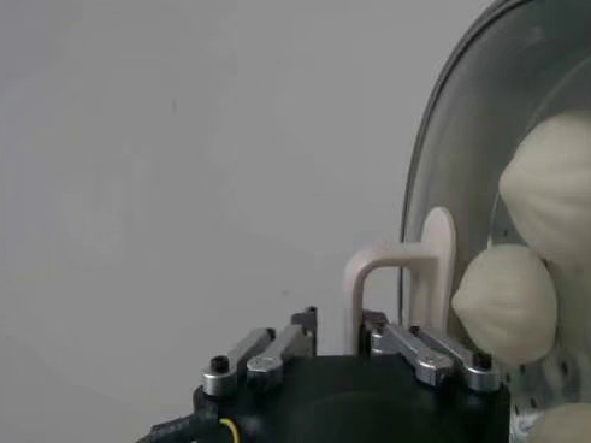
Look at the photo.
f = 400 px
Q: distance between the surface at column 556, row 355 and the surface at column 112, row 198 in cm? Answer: 48.5 cm
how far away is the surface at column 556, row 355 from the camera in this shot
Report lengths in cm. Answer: 22.9 cm
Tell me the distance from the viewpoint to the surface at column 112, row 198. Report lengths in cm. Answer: 50.4 cm
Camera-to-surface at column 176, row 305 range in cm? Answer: 50.7 cm
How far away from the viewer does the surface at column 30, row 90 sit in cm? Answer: 50.3 cm
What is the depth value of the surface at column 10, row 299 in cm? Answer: 52.5 cm
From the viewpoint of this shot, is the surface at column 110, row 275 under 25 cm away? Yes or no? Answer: no
